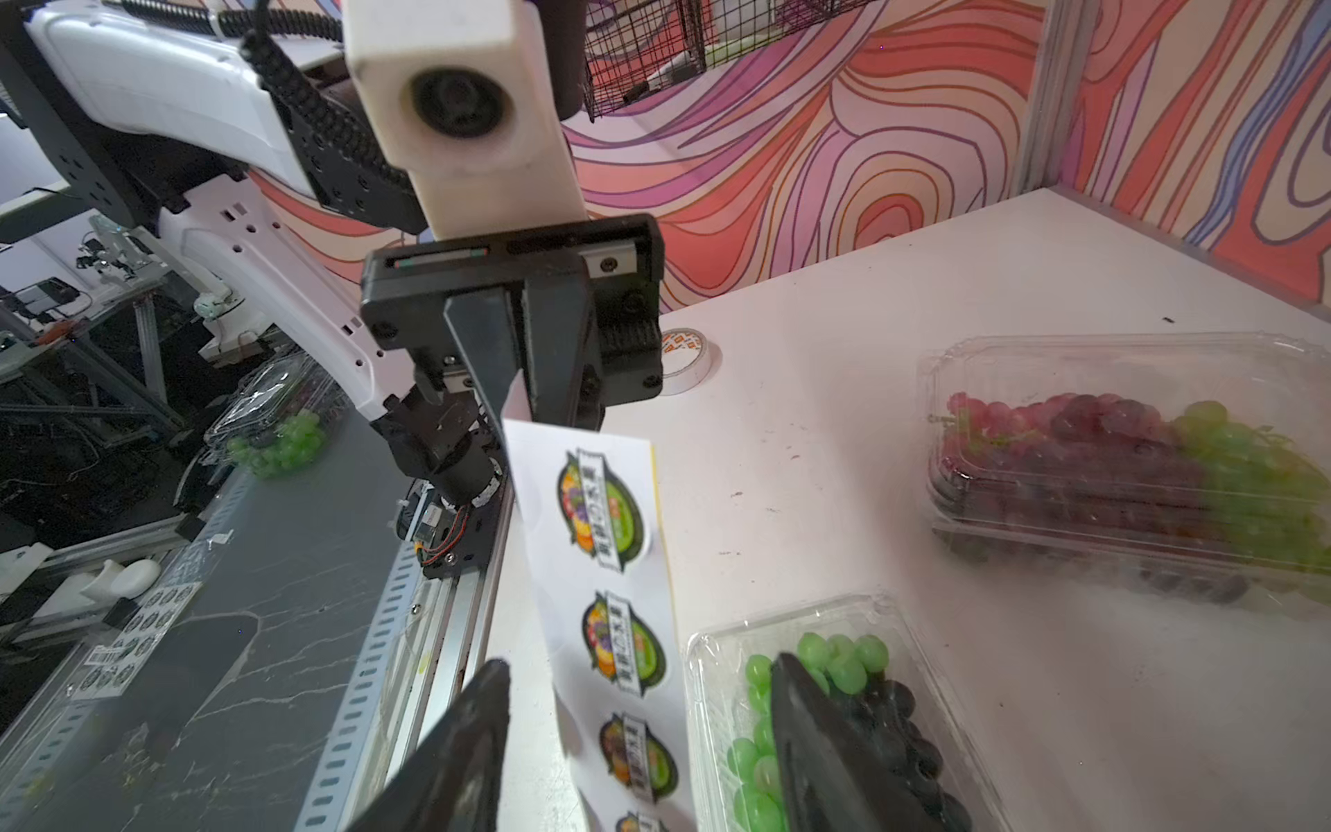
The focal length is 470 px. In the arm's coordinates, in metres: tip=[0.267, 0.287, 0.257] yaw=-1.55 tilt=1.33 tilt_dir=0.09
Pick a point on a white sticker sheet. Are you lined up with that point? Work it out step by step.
White sticker sheet: at (584, 478)
Where the gripper would land, going straight down: (646, 680)
Offset right in the picture ~ 0.000 m
Offset up in the picture ~ 0.013 m
Picture right, in the arm's axes = (cos(yaw), sin(yaw)) = (cos(-1.55), sin(-1.55)) = (0.021, -1.000)
Picture up, in the arm's axes = (-sin(yaw), cos(yaw)) = (1.000, 0.021)
Move = offset right * picture right + offset up * picture up = 0.000 * (0.021, -1.000) + 0.013 * (1.000, 0.021) = (0.013, 0.000) m
Goal = tip + move = (0.267, 0.287) + (0.013, 0.000) = (0.280, 0.287) m
Length of the move = sqrt(0.013**2 + 0.000**2) = 0.013 m
Lined up (within 0.02 m)? 0.013 < 0.02, so yes
